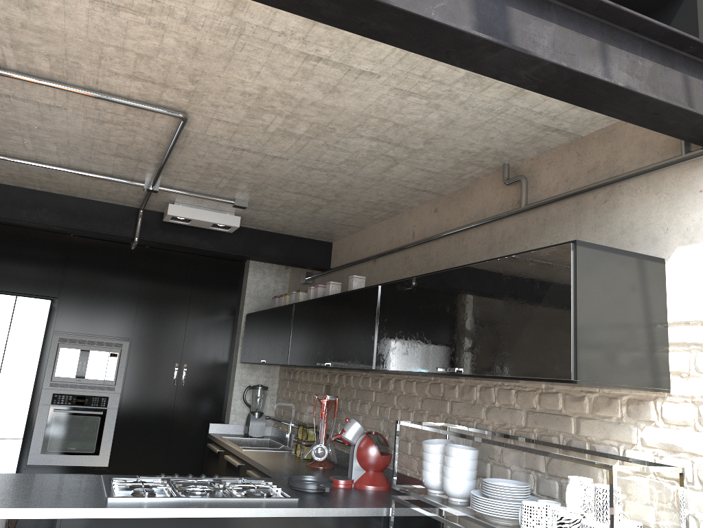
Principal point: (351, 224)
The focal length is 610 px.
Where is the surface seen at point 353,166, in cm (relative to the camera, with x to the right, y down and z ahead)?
(1, -29, 299)

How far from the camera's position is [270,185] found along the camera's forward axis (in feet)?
11.2

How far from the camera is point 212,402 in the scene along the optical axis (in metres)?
5.26

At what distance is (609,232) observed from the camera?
86.8 inches

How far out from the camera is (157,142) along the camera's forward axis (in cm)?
290

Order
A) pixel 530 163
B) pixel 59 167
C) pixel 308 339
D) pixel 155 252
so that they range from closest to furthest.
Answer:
pixel 530 163 < pixel 59 167 < pixel 308 339 < pixel 155 252

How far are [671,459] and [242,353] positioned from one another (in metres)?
3.86

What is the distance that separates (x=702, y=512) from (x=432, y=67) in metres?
1.54

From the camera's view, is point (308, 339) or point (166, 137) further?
point (308, 339)

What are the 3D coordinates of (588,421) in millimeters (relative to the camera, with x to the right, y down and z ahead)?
(836, 692, 2141)

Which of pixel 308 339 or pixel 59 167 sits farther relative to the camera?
pixel 308 339

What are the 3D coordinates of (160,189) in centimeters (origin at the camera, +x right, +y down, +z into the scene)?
(-112, -21, 357)

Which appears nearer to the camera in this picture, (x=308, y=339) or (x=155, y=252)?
(x=308, y=339)

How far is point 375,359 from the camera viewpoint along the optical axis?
9.46ft

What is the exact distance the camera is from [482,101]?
2197mm

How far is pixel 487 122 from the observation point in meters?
2.37

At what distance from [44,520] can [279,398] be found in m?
1.96

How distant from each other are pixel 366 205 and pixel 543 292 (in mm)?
1834

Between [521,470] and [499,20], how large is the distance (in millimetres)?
1723

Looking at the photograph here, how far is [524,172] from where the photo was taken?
271 centimetres

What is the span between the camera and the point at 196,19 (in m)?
1.84

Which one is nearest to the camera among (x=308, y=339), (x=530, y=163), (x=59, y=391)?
(x=530, y=163)

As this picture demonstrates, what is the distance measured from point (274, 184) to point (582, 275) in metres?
1.97
